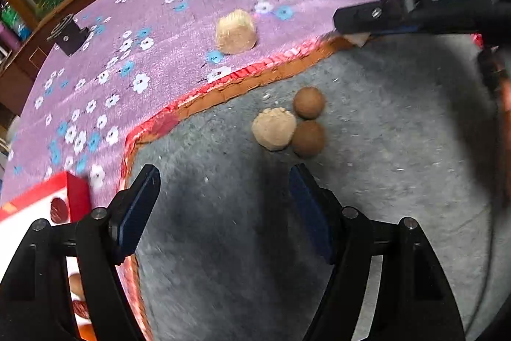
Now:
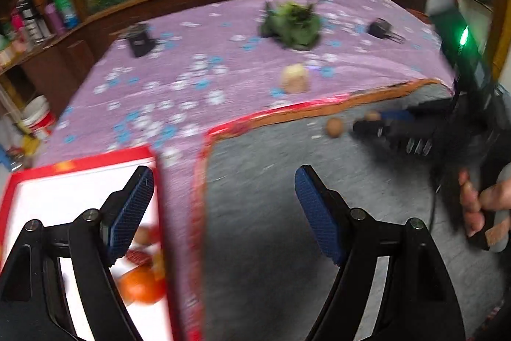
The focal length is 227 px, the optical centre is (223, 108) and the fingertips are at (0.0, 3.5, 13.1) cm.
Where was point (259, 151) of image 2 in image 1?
[194, 154]
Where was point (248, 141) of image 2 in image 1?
[177, 141]
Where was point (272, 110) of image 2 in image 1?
[206, 87]
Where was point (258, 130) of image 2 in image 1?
[189, 122]
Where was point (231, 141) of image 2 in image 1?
[155, 146]
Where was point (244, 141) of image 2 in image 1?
[172, 143]
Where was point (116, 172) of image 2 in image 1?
[46, 207]
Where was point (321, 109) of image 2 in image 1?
[278, 69]
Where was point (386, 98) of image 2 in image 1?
[374, 37]
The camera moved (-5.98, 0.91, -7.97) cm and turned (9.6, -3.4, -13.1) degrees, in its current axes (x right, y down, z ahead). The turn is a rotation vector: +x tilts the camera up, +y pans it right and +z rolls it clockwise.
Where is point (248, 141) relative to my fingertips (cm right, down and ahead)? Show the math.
In image 1: (177, 141)
Lens distortion: small
Corrected for the turn = (177, 141) rotated by (-9.6, 3.4, 13.1) degrees = (179, 170)
Parallax in x = 179 - 248 = -69 px
Pixels from centre = 179 - 223 = -44 px
Depth = (focal length * move right - pixels from centre * move ahead) / parallax = (227 * (-5.98) - (-44) * (-7.97)) / (-69) = (-1357.46 - 350.68) / (-69) = -1708.14 / (-69) = 24.8 cm
Right of the camera = (x - centre x) * depth / focal length = (248 - 223) * 24.8 / 227 = 2.7 cm
Down from the camera = (y - centre y) * depth / focal length = (141 - 108) * 24.8 / 227 = 3.6 cm
From the fingertips = (right, down, depth) - fingertips = (2.7, 3.6, 24.8) - (0.0, 3.5, 13.1) = (2.7, 0.1, 11.7) cm
Between the fingers? no
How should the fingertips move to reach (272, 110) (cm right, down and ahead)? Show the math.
In image 1: (206, 87)
Lens distortion: small
Corrected for the turn = (206, 87) rotated by (-9.6, 3.4, 13.1) degrees = (220, 123)
Parallax in x = 220 - 272 = -52 px
Pixels from centre = 220 - 223 = -3 px
Depth = (focal length * move right - pixels from centre * move ahead) / parallax = (227 * (-5.98) - (-3) * (-7.97)) / (-52) = (-1357.46 - 23.91) / (-52) = -1381.37 / (-52) = 26.6 cm
Right of the camera = (x - centre x) * depth / focal length = (272 - 223) * 26.6 / 227 = 5.7 cm
Down from the camera = (y - centre y) * depth / focal length = (110 - 108) * 26.6 / 227 = 0.2 cm
From the fingertips = (right, down, depth) - fingertips = (5.7, 0.2, 26.6) - (0.0, 3.5, 13.1) = (5.7, -3.3, 13.5) cm
Between the fingers? no
